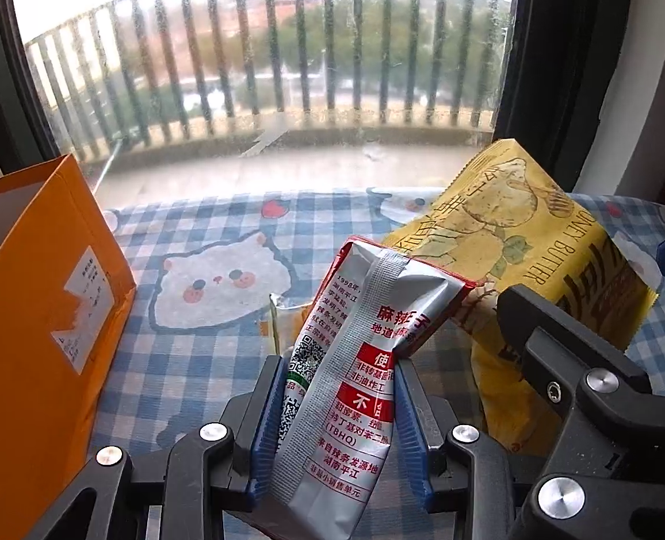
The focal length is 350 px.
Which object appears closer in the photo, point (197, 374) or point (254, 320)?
point (197, 374)

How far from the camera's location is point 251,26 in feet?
1.164

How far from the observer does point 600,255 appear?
12.3 cm

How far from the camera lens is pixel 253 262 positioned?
24.4cm

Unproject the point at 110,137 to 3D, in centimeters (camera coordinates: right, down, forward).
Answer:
(-34.5, -20.8, 44.4)

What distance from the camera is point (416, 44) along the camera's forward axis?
37.5 centimetres

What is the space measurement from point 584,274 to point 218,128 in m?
0.478

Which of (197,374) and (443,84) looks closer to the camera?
(197,374)

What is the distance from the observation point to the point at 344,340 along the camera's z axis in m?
0.122

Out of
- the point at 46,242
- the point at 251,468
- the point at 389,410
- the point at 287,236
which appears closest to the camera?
the point at 251,468

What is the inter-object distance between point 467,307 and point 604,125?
416mm

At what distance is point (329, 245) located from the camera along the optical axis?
25.3 cm

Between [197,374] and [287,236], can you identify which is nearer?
[197,374]

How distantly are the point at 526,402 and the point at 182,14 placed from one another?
0.504 meters

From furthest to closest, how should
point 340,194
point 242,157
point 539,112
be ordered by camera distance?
point 242,157 → point 539,112 → point 340,194

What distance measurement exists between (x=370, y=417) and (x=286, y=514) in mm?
40

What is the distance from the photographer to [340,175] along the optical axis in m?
0.513

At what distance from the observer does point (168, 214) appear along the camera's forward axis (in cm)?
28.6

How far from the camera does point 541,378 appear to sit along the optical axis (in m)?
0.066

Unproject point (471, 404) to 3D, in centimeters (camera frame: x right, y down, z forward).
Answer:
(7.4, 7.2, 17.0)

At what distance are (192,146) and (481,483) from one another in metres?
0.534

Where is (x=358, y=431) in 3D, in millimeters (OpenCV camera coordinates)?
(8, 50, 101)

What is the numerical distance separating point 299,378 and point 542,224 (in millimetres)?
124
